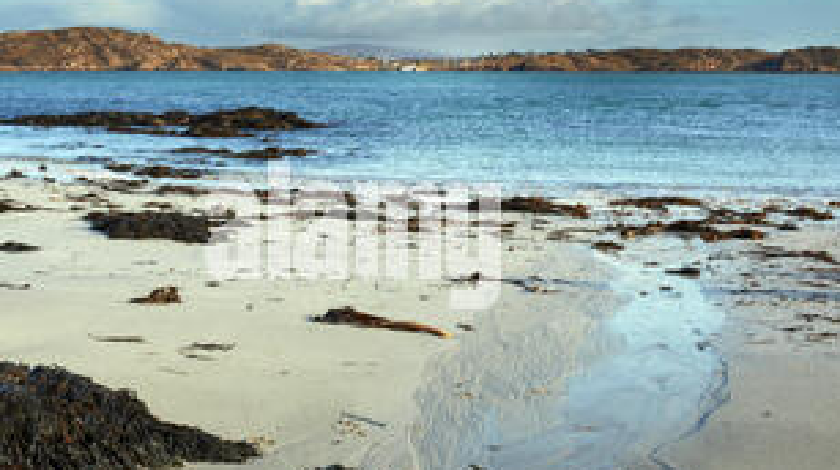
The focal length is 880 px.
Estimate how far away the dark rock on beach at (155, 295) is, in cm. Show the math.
Endpoints: (129, 300), (181, 300)
Real span ≈ 38.8 cm
Span in the image = 181 - 129 = 52 px
Distance = focal length × real span / span in the image = 880 × 38.8 / 52 = 656.6 cm
